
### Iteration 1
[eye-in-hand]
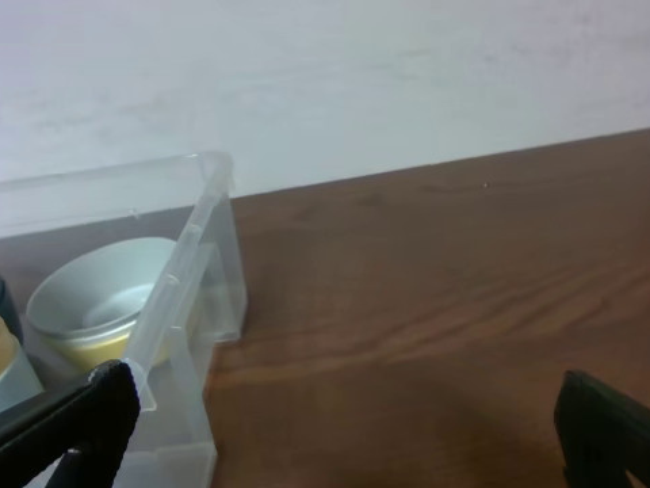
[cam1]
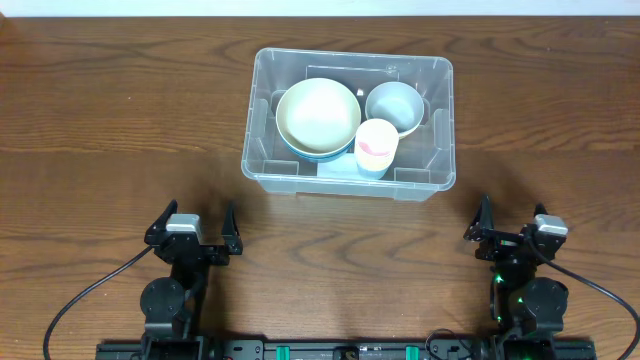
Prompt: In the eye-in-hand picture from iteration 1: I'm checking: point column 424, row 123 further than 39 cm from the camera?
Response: Yes

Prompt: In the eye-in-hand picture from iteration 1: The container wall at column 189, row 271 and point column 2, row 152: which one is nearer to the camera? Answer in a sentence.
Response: Measured from the camera, the closer of the container wall at column 189, row 271 and point column 2, row 152 is the container wall at column 189, row 271.


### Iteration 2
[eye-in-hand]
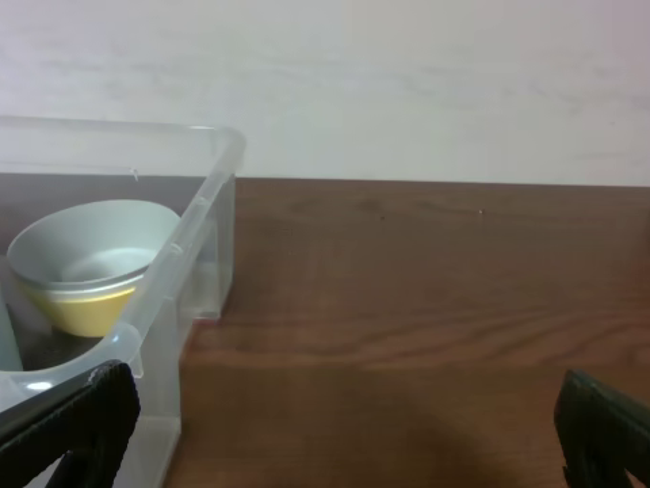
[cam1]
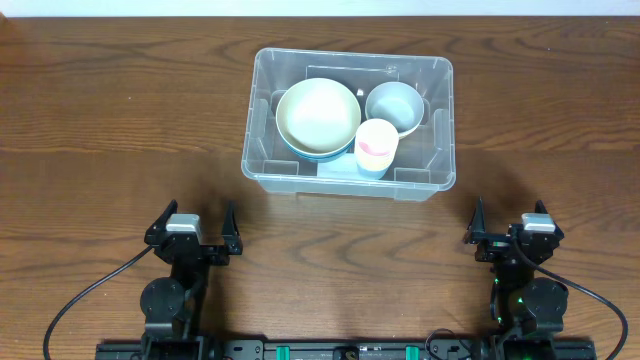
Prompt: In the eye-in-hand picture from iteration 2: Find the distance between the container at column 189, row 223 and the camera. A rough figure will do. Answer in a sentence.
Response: The estimated depth of the container at column 189, row 223 from the camera is 23 cm.

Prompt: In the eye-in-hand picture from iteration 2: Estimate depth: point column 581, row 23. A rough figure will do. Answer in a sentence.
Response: The distance between the lens and point column 581, row 23 is 52 cm.

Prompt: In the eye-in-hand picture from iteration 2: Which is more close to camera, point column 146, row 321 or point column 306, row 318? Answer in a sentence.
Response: Depth-wise, of point column 146, row 321 and point column 306, row 318, the nearer is point column 146, row 321.

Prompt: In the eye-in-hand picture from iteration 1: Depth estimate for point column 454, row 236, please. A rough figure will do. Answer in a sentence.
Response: The distance from the camera to point column 454, row 236 comes out to 46 cm.

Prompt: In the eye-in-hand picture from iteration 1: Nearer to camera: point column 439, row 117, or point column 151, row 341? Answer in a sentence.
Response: Comparing point column 439, row 117 and point column 151, row 341, the smaller distance from the camera belongs to point column 151, row 341.

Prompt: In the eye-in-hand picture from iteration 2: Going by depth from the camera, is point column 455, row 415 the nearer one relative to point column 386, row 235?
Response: Yes

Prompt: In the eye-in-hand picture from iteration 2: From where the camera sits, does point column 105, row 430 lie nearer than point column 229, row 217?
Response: Yes

